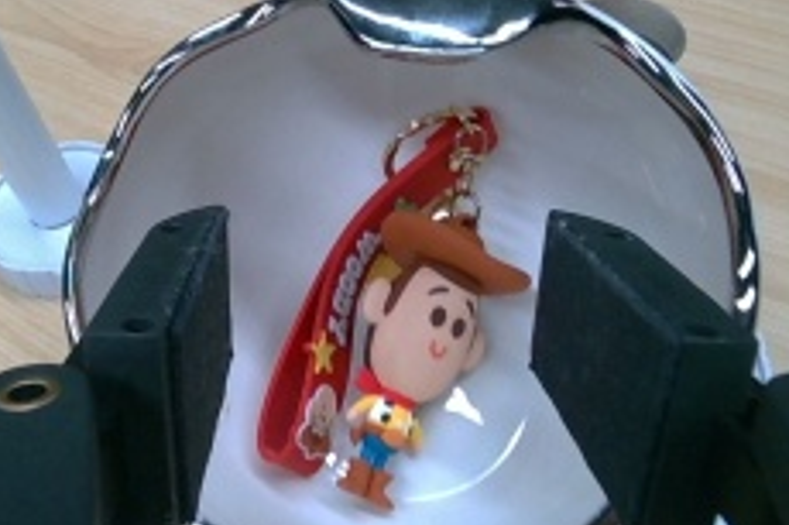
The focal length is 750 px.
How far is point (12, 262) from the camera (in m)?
0.247
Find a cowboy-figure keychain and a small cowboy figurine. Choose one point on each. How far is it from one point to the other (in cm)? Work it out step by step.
Cowboy-figure keychain: pixel (413, 221), depth ≈ 18.6 cm
Small cowboy figurine: pixel (420, 307), depth ≈ 18.1 cm
Gap in the image plane ≈ 2.1 cm
Depth gap = 18.6 - 18.1 = 0.5 cm
Total distance = √(gap in the image plane² + depth gap²) = √(2.1² + 0.5²) = 2.2 cm
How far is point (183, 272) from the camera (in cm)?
8.6
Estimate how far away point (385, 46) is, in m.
0.136
